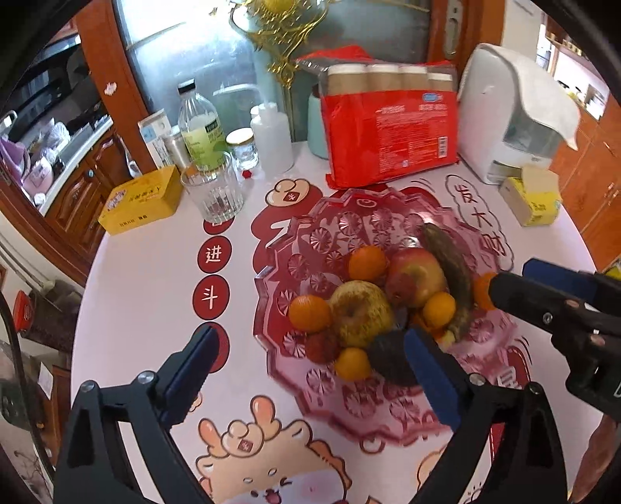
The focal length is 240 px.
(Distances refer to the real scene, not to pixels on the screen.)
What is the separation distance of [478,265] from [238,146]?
421mm

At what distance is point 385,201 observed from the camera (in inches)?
11.03

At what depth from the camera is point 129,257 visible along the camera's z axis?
13.35 inches

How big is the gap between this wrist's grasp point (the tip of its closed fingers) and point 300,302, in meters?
0.08

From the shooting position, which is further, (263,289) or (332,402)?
(263,289)

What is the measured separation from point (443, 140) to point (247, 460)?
0.56 meters

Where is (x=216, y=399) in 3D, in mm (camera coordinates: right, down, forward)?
(-106, 157, 226)

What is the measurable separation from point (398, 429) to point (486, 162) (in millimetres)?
473

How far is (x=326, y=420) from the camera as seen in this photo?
157 millimetres

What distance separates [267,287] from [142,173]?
0.48 meters

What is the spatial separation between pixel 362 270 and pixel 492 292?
16.2 cm

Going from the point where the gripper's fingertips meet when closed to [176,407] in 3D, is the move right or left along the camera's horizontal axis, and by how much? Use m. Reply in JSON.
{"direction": "left", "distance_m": 0.046}

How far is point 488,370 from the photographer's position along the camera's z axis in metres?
0.17

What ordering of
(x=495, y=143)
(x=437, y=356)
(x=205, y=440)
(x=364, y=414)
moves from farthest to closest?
(x=495, y=143) > (x=205, y=440) > (x=364, y=414) > (x=437, y=356)

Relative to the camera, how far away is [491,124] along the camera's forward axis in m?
0.28

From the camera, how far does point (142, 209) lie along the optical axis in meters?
0.35

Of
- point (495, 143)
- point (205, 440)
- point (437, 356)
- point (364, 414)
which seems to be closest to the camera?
point (437, 356)

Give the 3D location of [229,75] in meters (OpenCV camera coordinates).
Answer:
(-0.157, -0.370, 0.345)

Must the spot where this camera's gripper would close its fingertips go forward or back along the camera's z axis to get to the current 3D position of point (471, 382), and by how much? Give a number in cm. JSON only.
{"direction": "back", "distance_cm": 6.6}

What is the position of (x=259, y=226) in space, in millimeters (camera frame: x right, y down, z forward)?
(-75, -54, 349)

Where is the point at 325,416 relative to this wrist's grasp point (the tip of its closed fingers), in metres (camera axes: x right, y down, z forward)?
(0.013, 0.085, 0.028)

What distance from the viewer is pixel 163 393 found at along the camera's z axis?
61mm

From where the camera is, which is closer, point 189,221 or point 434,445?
point 434,445

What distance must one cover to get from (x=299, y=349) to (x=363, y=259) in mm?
117

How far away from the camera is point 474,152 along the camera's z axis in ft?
1.18

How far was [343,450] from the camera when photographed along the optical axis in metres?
0.19
